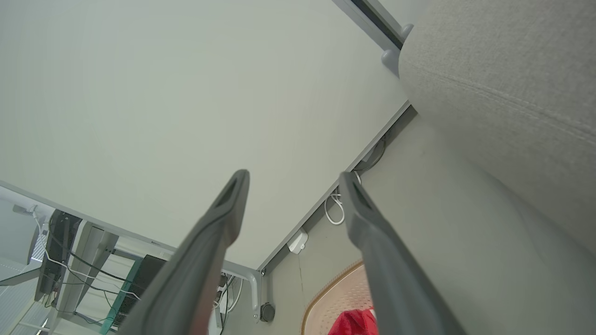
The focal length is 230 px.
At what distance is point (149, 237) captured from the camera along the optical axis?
81.7cm

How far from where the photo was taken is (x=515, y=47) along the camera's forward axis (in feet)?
0.613

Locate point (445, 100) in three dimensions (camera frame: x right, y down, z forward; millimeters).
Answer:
(184, -81, 276)

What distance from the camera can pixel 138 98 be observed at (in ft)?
1.923

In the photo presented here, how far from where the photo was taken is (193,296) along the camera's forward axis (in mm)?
57

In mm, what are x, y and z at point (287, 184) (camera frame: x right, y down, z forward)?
(-29, 64, 784)

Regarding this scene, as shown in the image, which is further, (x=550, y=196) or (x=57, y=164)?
(x=57, y=164)

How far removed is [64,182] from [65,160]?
0.081 metres

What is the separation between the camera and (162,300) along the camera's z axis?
0.054 metres

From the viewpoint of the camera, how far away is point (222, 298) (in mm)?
1275

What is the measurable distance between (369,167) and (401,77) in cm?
44.9

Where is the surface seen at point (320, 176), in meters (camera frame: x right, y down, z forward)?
(0.083, 0.035, 0.785)

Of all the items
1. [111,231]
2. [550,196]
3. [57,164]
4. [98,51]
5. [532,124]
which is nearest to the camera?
[532,124]

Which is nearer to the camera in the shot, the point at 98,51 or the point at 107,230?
the point at 98,51

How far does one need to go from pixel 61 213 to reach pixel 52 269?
11.23 inches

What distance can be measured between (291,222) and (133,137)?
1.911ft

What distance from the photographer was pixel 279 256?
1.039 m

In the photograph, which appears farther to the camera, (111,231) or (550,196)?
(111,231)

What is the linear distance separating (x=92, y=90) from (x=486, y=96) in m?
0.792

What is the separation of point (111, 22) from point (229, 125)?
0.352 metres

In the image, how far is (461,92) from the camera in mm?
244

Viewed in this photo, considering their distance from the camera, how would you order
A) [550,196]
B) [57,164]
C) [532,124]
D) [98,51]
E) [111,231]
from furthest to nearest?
[111,231] → [57,164] → [98,51] → [550,196] → [532,124]

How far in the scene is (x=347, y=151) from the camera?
0.754 m
